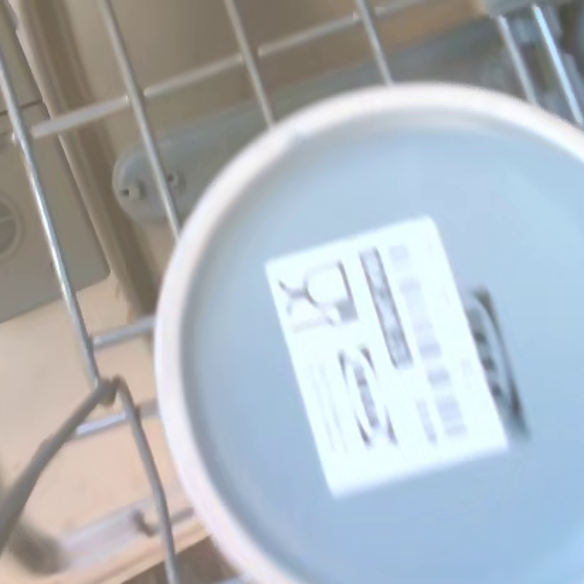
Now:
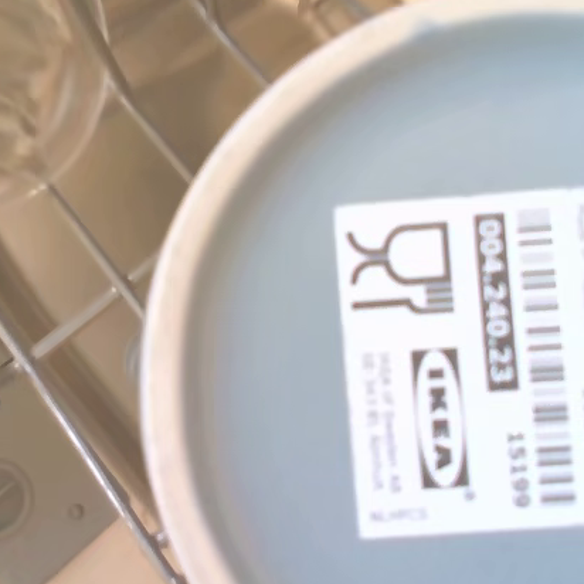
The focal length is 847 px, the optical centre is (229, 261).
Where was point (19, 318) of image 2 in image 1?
[56, 65]
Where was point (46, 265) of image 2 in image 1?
[96, 22]
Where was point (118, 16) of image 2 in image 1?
out of view
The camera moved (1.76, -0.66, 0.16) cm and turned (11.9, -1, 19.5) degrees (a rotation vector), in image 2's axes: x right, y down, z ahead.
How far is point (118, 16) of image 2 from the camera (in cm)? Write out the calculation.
In image 1: out of view, so can't triangulate
Estimated depth ≈ 54.6 cm
